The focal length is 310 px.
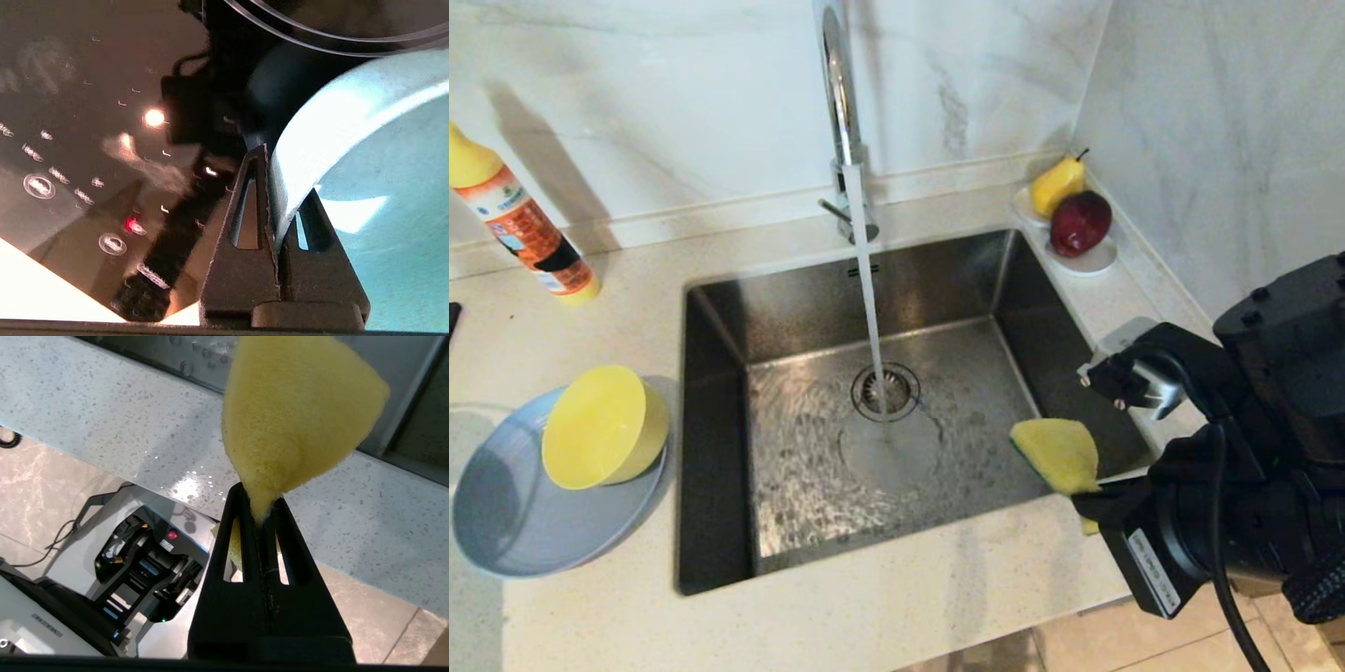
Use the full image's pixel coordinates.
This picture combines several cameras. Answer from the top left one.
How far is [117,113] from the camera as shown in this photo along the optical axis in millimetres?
129

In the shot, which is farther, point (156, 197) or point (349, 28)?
point (156, 197)

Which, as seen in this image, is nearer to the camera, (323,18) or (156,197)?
(323,18)

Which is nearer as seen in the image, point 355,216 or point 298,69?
point 298,69

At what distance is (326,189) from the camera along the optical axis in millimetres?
150

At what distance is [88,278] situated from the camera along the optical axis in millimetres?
174

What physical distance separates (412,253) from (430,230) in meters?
0.014

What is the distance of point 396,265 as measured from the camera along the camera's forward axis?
0.482 feet

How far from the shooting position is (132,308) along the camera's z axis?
0.614 feet

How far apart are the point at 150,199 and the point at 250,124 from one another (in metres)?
0.061

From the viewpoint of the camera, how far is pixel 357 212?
0.155 metres

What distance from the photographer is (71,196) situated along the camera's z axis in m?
0.147

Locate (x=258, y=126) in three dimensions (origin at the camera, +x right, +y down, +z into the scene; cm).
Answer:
(1.5, -1.8, 13.3)

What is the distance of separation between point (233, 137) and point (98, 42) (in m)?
0.064

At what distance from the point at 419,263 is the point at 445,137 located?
0.205ft

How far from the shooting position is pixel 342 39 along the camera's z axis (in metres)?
0.116

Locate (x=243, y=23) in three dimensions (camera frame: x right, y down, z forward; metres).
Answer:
(0.007, -0.054, 0.113)
